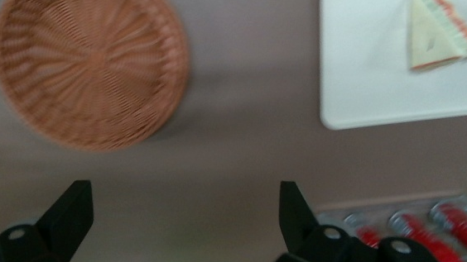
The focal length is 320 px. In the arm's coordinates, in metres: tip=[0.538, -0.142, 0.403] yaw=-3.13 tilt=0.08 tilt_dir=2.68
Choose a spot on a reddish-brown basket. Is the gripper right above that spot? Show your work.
Reddish-brown basket: at (90, 54)
Where the gripper would land: (188, 68)
Error right in the picture ≈ -0.162 m
Error up in the picture ≈ 0.028 m
Picture right, in the arm's axes = (cos(yaw), sin(yaw)) = (cos(-3.13), sin(-3.13)) = (-1.000, -0.012)
Picture up, in the arm's axes = (-sin(yaw), cos(yaw)) = (0.012, -1.000)
Move = error right · picture right + error up · picture up = -0.162 · (-1.000, -0.012) + 0.028 · (0.012, -1.000) = (0.162, -0.026) m
Target = tip + move = (0.538, -0.142) + (0.162, -0.026) = (0.700, -0.168) m
Length of the move = √(0.162² + (-0.026)²) = 0.164 m
Lined up (within 0.02 m)? 0.164 ≥ 0.02, so no
